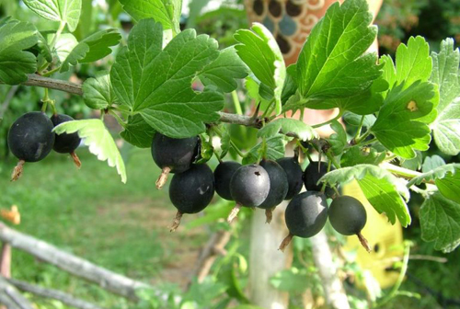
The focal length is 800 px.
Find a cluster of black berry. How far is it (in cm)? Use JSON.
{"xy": [255, 188], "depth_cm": 24.9}
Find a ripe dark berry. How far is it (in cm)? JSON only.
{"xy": [30, 139], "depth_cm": 26.4}
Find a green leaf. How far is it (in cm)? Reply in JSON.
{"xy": [166, 80], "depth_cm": 25.2}
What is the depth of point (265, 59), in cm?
25.0
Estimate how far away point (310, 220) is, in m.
0.259
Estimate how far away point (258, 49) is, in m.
0.251
